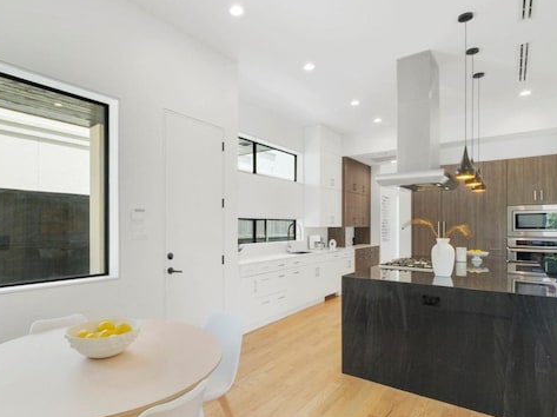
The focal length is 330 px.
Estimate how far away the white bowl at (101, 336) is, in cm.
137.2
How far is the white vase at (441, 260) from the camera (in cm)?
278.3
